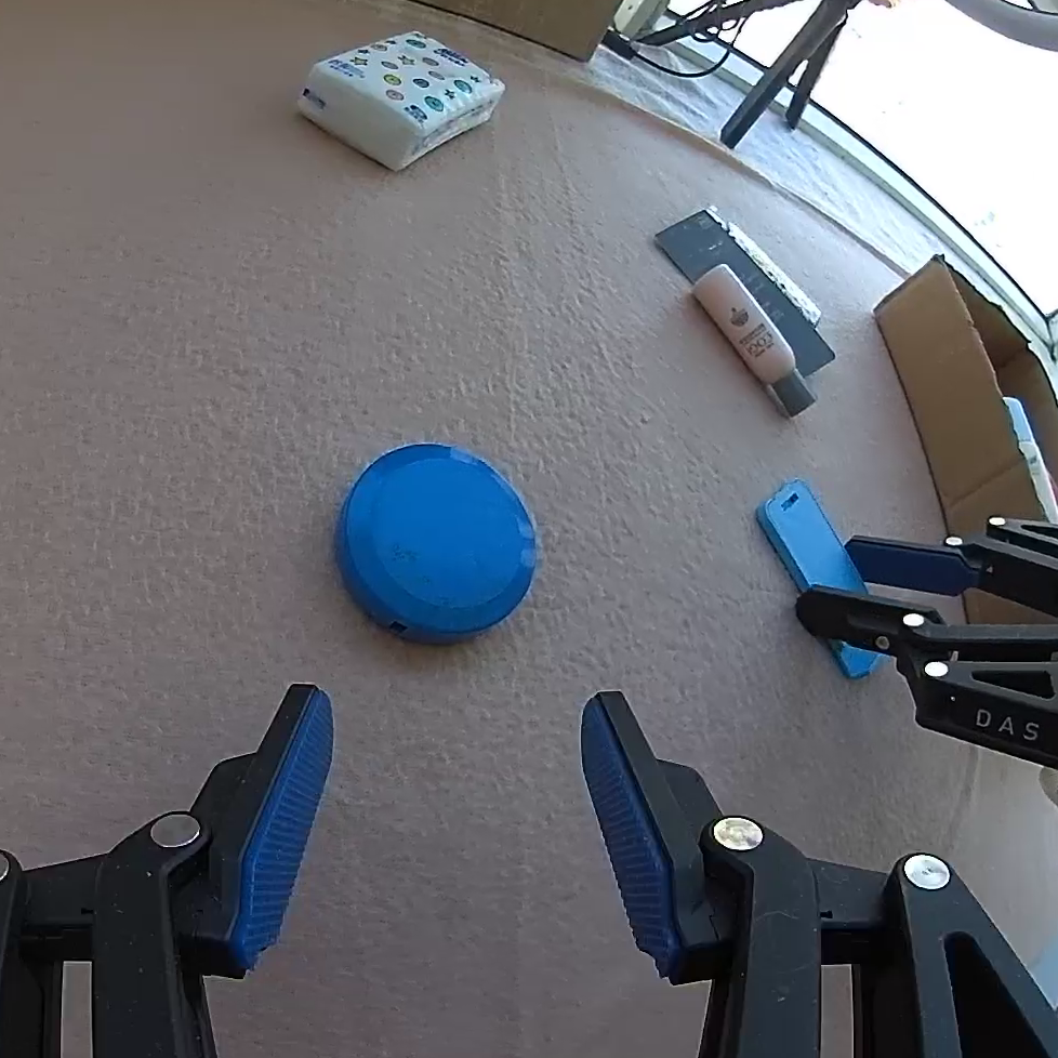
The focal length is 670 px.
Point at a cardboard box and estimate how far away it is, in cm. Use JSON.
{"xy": [961, 353], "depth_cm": 28.9}
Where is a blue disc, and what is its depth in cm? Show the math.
Location: (438, 543)
Opposite edges: (362, 473), (505, 616)
Size in the image = sqrt((505 - 362)^2 + (616 - 473)^2) = 202 px
Physical size: about 4.9 cm
Distance = focal length * physical size / size in the image = 670 * 4.9 / 202 = 16.3 cm
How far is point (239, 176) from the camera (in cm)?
19.9
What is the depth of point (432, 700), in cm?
15.6
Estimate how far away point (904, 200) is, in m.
0.556
